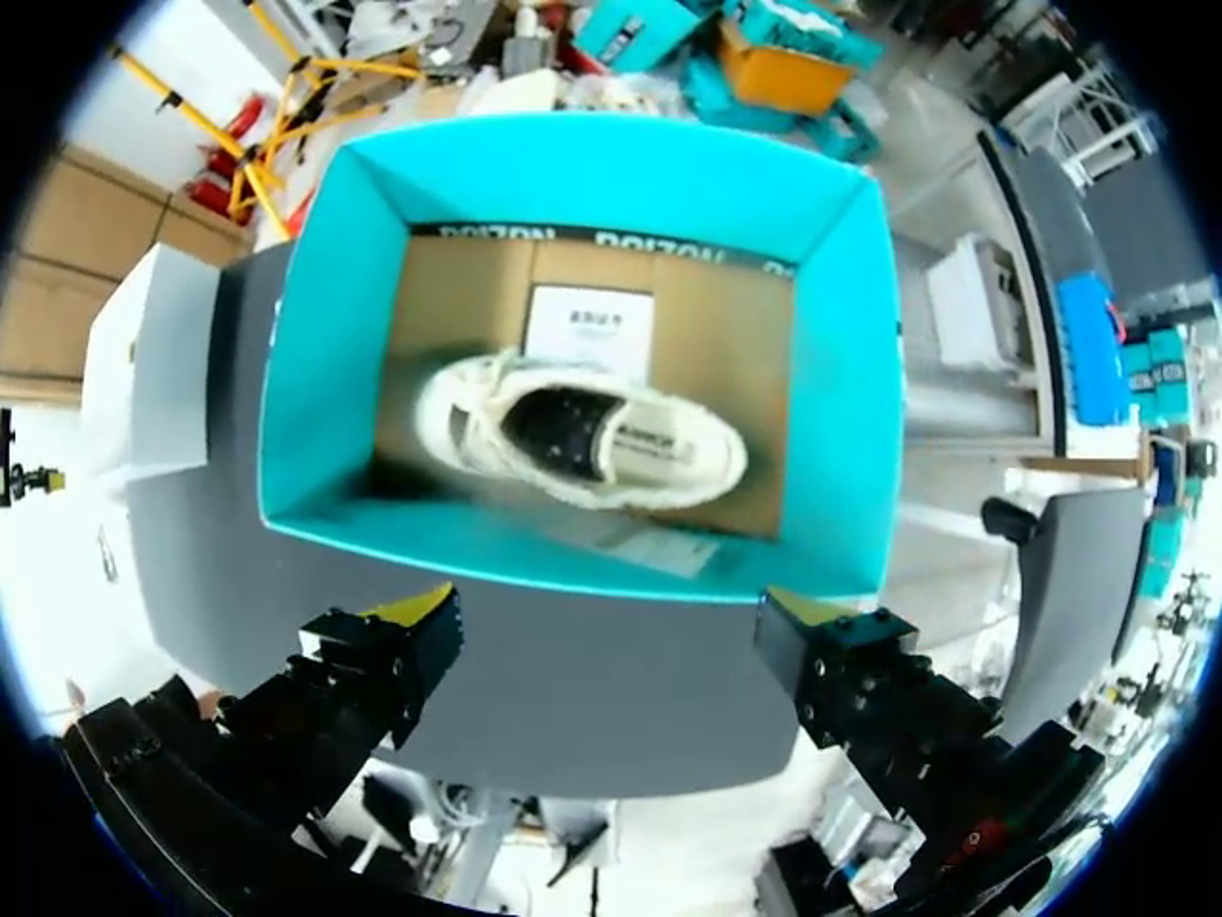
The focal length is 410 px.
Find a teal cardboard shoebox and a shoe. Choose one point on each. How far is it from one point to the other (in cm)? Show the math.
Teal cardboard shoebox: pixel (718, 190), depth ≈ 25.2 cm
Shoe: pixel (600, 440), depth ≈ 28.3 cm
Offset in the image plane ≈ 20.9 cm
Depth offset = 28.3 - 25.2 = 3.1 cm
Straight-line distance = sqrt(offset in the image plane^2 + depth offset^2) = sqrt(20.9^2 + 3.1^2) = 21.1 cm
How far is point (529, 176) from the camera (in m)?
0.255
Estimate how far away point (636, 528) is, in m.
0.311
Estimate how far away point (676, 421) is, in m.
0.298
